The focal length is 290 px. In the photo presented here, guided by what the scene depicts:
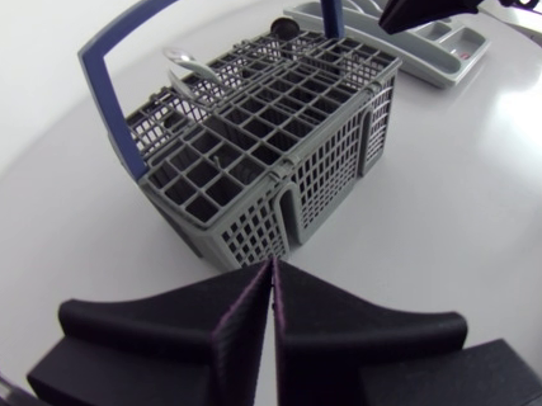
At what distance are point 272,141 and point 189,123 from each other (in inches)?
2.48

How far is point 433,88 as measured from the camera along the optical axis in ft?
1.20

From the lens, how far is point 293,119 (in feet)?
0.57

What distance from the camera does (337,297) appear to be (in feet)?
0.22

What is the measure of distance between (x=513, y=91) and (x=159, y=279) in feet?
1.98

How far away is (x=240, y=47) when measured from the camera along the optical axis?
9.83 inches

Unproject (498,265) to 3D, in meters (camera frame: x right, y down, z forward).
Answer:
(0.216, 0.064, 0.208)

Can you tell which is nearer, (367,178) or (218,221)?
(218,221)

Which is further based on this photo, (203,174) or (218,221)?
(203,174)

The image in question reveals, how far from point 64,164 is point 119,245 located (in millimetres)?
244

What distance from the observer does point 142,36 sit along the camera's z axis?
552mm

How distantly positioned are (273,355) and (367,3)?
27.42 inches

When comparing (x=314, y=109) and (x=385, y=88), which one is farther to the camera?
(x=385, y=88)

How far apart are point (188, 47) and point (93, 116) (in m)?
0.26

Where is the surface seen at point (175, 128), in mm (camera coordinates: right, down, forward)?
(-68, -52, 193)

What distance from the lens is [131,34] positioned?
52.9 cm

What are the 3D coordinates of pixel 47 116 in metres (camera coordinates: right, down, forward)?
(-0.504, -0.186, 0.480)

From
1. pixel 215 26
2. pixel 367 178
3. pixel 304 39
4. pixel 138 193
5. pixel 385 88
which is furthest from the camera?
pixel 215 26

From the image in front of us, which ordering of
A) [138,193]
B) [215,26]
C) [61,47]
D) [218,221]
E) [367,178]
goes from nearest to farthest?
[218,221]
[367,178]
[138,193]
[61,47]
[215,26]

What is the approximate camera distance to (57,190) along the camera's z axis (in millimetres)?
364

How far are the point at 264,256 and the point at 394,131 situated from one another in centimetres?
23.3

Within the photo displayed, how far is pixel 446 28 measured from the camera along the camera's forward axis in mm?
422

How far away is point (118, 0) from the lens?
1.484 feet
